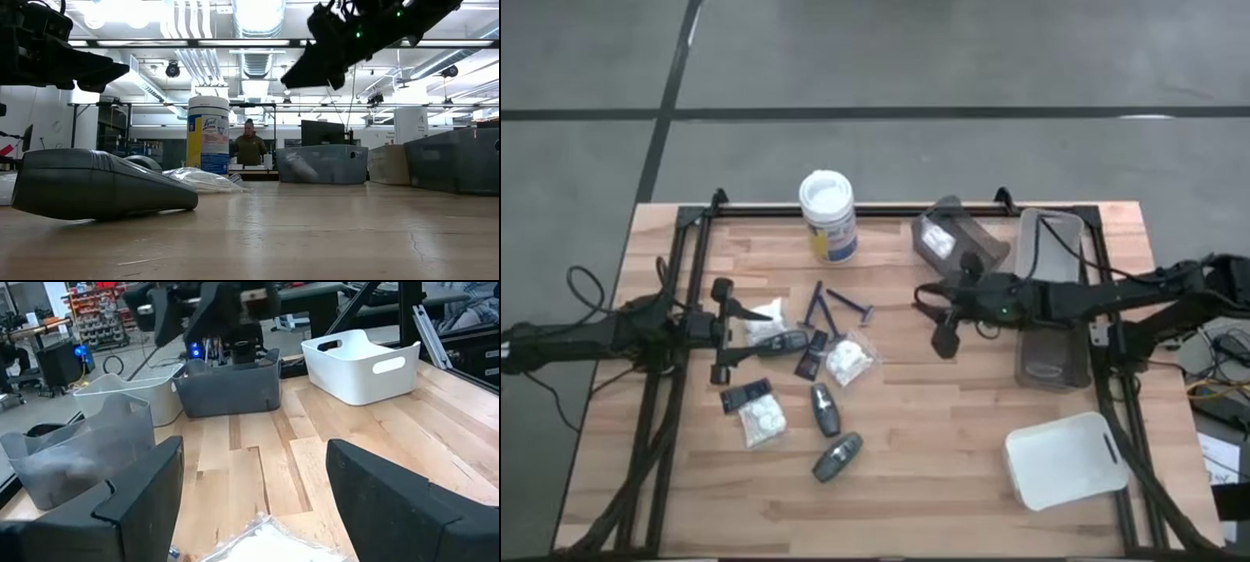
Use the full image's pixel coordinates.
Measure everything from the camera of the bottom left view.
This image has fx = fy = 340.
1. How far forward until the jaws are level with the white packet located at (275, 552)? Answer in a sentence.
The white packet located at (275, 552) lies ahead of the gripper tips, along the gripper axis, by 10.9 cm.
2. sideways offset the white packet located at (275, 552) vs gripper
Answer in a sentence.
Relative to the jaws, the side-to-side position of the white packet located at (275, 552) is 2.8 cm to the right.
